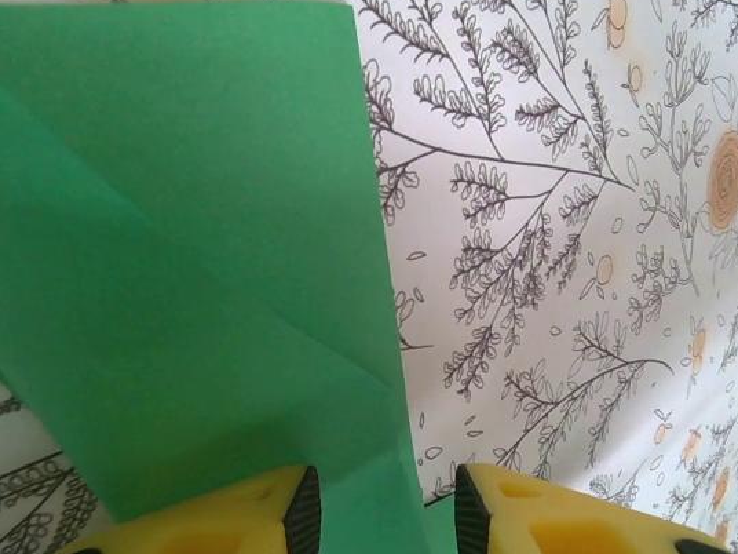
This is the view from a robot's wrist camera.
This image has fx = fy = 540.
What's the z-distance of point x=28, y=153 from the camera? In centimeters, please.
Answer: Around 6cm.
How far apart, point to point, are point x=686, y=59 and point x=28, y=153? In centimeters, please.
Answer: I'd say 19cm.
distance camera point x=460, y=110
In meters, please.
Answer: 0.11m, roughly.
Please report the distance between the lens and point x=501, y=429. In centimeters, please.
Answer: It's 13cm away.
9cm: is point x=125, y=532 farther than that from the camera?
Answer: no
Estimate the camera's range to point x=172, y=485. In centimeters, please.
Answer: I'd say 8cm.
